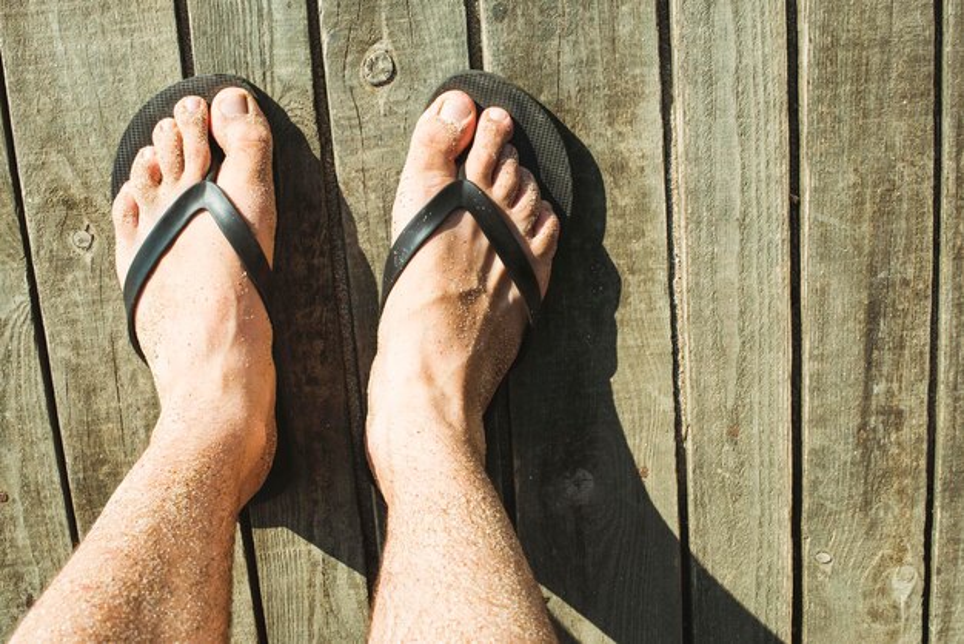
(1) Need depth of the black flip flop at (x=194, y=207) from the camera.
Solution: Around 89.5 cm.
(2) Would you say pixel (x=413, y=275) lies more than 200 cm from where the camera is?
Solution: No.
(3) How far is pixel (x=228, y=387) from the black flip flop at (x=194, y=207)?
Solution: Around 12.3 cm.
